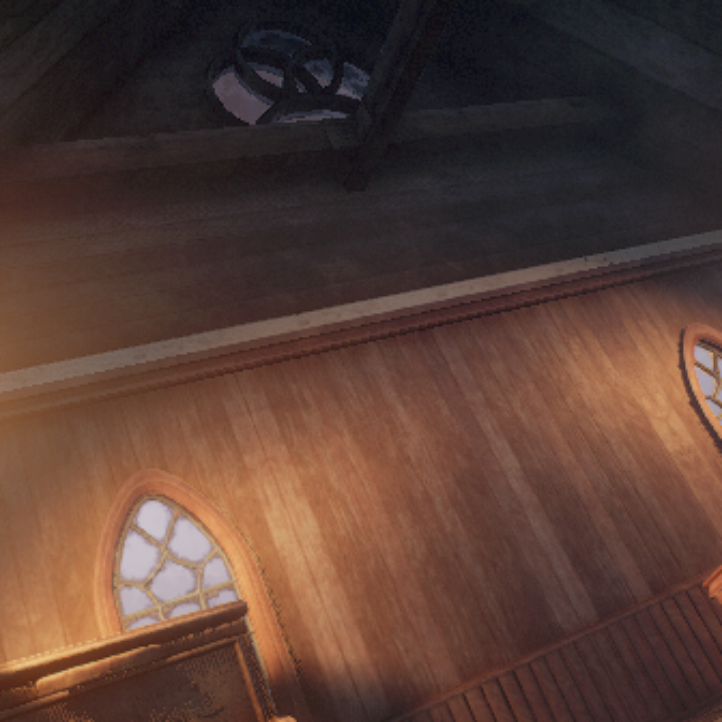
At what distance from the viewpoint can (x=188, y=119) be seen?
7.04m

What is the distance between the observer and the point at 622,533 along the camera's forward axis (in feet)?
20.7

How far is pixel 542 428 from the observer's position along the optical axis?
6.60 m

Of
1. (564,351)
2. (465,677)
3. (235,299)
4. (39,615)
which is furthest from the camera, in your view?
(564,351)

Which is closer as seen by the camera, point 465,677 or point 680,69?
point 465,677

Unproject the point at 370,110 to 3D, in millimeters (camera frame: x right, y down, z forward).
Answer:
(47, -2331, 6641)

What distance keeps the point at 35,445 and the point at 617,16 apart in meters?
7.36

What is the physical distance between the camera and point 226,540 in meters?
4.95

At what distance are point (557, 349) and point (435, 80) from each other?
3.79m

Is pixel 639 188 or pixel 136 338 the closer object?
pixel 136 338

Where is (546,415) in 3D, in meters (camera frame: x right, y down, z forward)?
(1.68, 0.53, 6.69)

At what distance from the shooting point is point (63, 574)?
14.7 ft

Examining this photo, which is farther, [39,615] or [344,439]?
[344,439]

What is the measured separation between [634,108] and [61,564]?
7.95 m

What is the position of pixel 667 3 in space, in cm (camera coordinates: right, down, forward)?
(307, -365, 775)

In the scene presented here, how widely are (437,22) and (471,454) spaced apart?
3569 millimetres

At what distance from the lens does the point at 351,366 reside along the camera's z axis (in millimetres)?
6192

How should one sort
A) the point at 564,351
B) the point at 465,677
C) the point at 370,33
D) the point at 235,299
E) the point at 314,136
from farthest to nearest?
1. the point at 370,33
2. the point at 564,351
3. the point at 314,136
4. the point at 235,299
5. the point at 465,677

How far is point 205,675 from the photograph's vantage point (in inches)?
136

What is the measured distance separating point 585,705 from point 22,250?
5827 mm

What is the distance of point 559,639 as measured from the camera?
5.61 meters

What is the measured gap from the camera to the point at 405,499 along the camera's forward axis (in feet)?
18.8

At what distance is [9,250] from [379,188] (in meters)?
3.80
